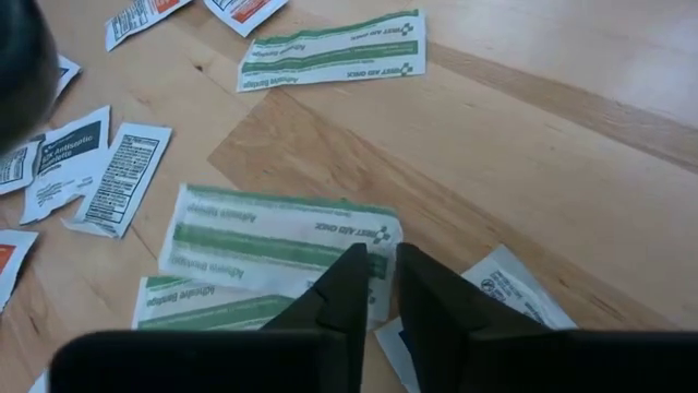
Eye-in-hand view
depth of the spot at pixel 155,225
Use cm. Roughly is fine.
~15 cm

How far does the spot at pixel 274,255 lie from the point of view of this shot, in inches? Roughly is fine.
~5 in

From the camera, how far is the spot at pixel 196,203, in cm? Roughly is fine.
~14 cm

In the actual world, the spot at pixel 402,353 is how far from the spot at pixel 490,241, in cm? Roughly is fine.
~4 cm

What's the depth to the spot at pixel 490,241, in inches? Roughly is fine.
~4 in

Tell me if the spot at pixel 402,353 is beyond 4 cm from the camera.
Yep

